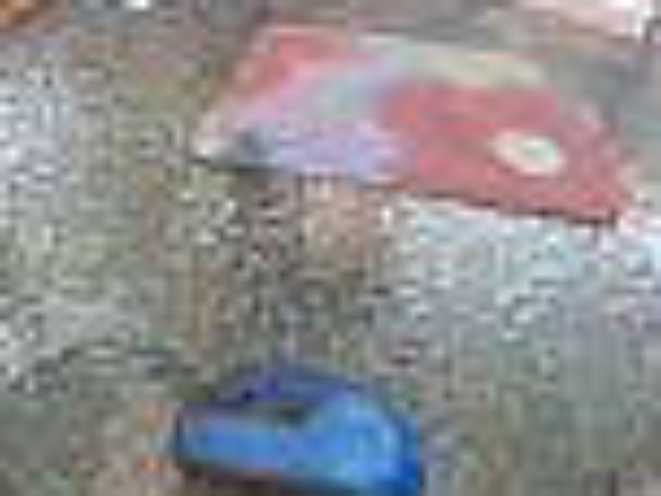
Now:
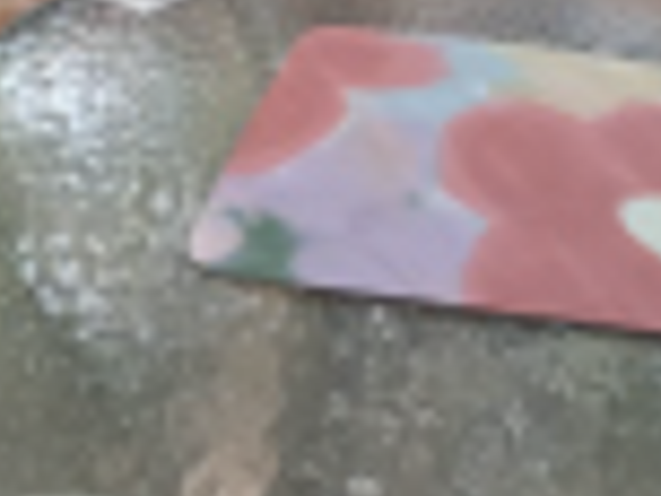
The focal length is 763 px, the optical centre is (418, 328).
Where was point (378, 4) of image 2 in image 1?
[320, 11]
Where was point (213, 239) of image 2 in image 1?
[210, 142]
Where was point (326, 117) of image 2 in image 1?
[285, 79]
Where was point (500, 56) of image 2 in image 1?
[410, 48]
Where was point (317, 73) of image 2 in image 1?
[277, 52]
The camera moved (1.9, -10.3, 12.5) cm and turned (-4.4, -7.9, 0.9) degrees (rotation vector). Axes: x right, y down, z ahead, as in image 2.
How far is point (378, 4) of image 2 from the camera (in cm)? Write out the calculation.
In image 1: (320, 11)
Lens distortion: too large to triangulate
Depth by eye ≈ 45.6 cm
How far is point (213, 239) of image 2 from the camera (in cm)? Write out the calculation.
In image 1: (210, 142)
Lens distortion: too large to triangulate
Depth by eye ≈ 30.8 cm
